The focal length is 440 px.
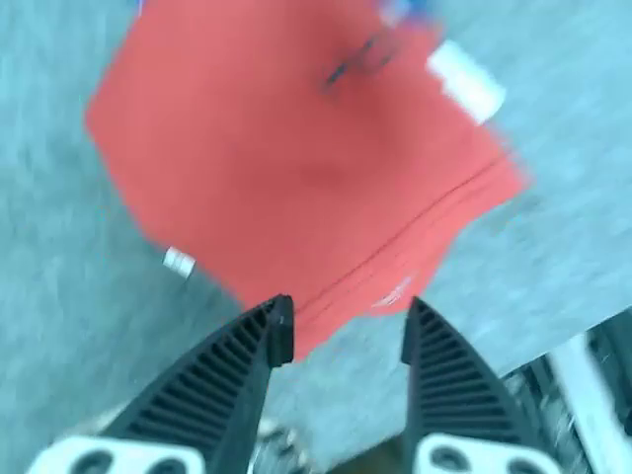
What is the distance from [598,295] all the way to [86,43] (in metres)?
0.36

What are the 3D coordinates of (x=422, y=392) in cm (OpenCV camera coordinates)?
(2.0, 3.2, 9.3)

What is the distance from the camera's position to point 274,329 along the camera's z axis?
0.12m

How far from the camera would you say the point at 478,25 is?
0.955ft

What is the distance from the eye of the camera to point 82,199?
0.24 m

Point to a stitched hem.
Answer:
(418, 228)

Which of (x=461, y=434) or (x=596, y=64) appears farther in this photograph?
(x=596, y=64)

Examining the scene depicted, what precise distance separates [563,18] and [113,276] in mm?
333

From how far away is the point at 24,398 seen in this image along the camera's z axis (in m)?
0.24

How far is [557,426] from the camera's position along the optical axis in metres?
1.11

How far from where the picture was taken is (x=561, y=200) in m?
0.31

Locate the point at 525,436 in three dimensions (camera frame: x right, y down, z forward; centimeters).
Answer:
(3.6, 3.6, 8.0)

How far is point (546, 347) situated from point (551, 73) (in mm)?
187

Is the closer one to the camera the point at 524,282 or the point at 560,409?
the point at 524,282

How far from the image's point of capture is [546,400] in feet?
3.73

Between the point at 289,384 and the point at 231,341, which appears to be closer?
the point at 231,341

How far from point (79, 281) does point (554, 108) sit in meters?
0.32

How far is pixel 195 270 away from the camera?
25.7cm
